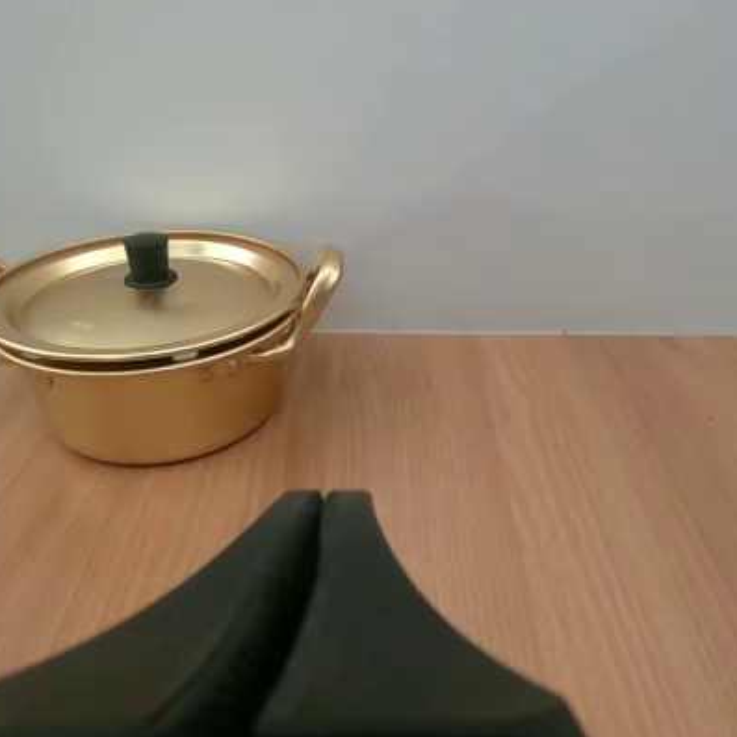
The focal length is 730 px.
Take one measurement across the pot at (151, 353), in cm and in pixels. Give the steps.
Physical size ≈ 12.5 cm
Edge pixels: (139, 234), (139, 463)
Size in the image = 463 − 234 = 229 px
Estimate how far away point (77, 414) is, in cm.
35.6
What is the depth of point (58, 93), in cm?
42.8
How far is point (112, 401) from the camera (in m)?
0.339
